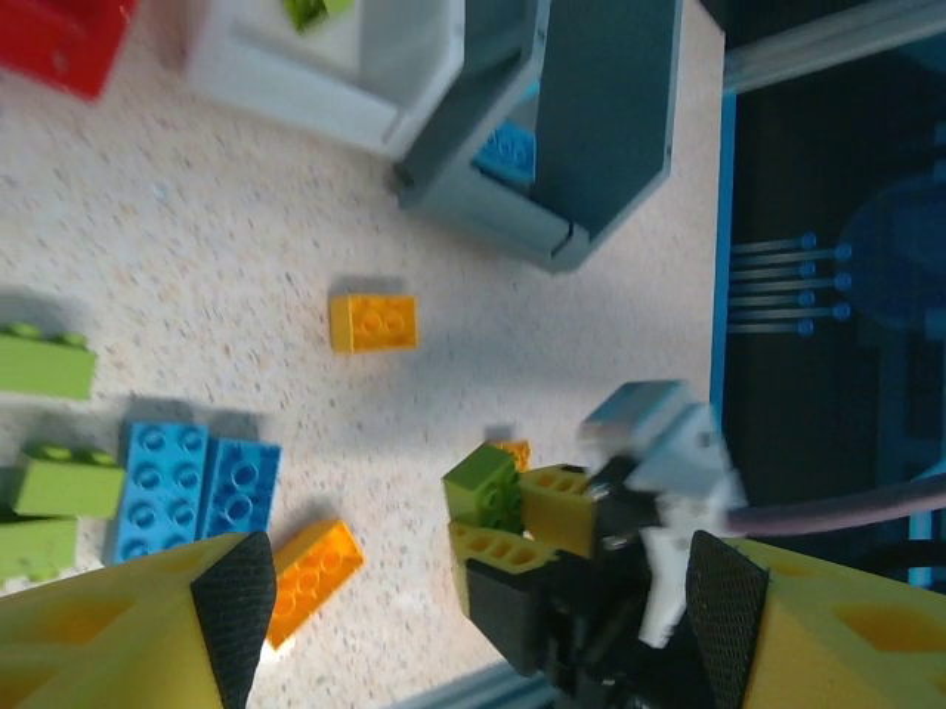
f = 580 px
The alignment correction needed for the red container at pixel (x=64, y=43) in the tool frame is 0.152 m to the left and 0.079 m up.
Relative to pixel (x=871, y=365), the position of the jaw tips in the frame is lower.
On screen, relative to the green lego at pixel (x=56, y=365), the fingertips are lower.
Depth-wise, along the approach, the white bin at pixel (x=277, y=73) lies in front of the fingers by 0.221 m.
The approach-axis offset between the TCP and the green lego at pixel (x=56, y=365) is 0.116 m.
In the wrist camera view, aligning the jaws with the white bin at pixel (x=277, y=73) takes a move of 0.095 m to the left and 0.069 m up.
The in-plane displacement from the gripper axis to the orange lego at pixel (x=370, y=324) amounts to 0.064 m to the left and 0.061 m down.
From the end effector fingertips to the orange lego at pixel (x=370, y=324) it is 0.247 m.
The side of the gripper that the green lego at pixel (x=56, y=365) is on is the left.
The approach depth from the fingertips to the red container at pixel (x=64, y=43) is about 0.164 m.
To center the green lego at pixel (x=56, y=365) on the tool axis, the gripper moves 0.158 m to the left and 0.027 m down.
